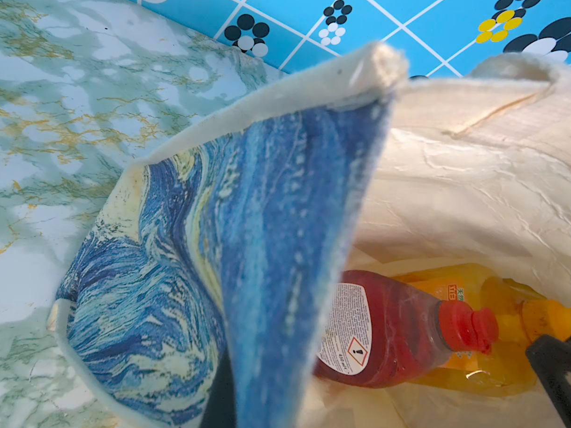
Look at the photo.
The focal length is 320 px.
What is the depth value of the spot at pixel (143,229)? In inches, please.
7.8 in

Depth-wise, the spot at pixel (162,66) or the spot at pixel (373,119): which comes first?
the spot at pixel (373,119)

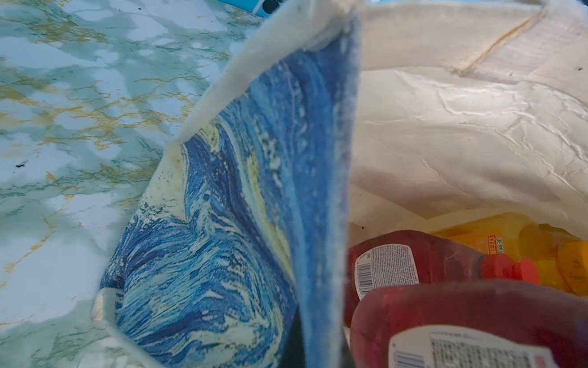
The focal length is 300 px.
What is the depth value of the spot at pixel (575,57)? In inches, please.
4.7 in

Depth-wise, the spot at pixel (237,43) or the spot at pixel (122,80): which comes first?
the spot at pixel (122,80)

